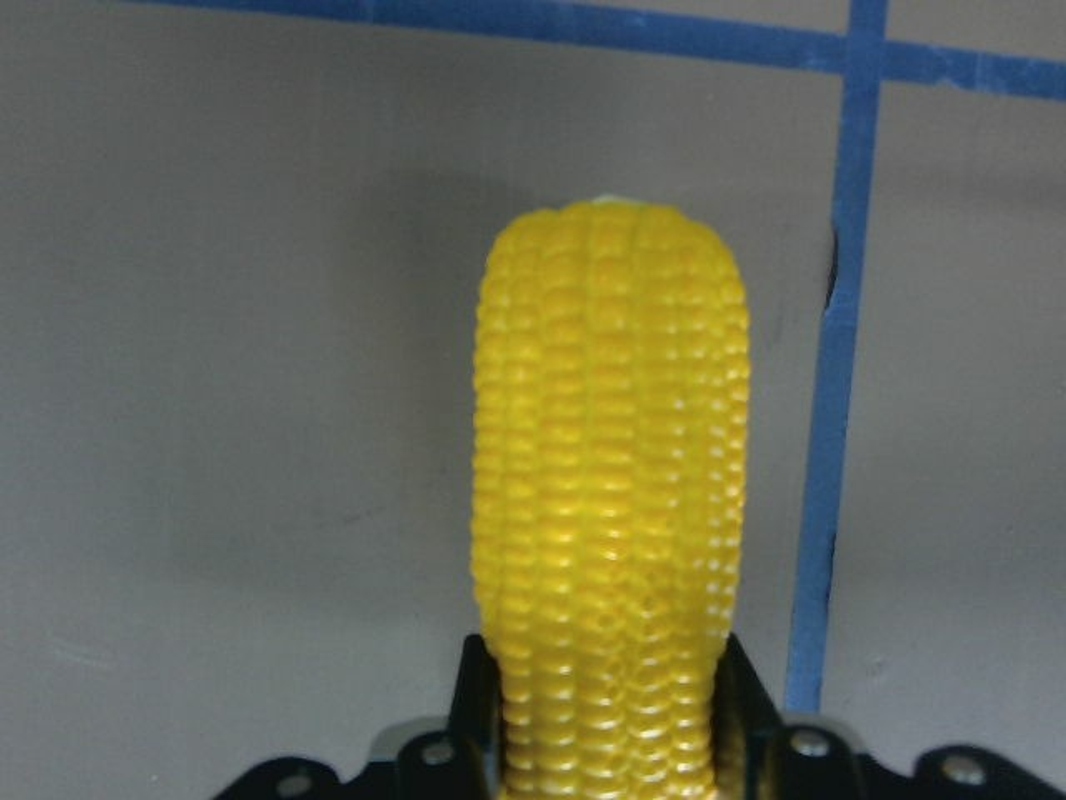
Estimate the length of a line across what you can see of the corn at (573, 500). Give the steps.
True span: about 4.6 cm
Endpoints: (474, 498), (742, 504)
Apparent span = sqrt((742 - 474)^2 + (504 - 498)^2) = 268 px
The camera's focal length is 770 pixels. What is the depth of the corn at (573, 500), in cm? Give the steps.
Depth = focal length * true span / apparent span = 770 * 4.6 / 268 = 13.2 cm
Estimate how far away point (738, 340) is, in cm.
13.1
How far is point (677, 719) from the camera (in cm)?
13.1
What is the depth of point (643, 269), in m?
0.13
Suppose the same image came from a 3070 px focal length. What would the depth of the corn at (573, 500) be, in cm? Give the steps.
Depth = focal length * true span / apparent span = 3070 * 4.6 / 268 = 52.7 cm
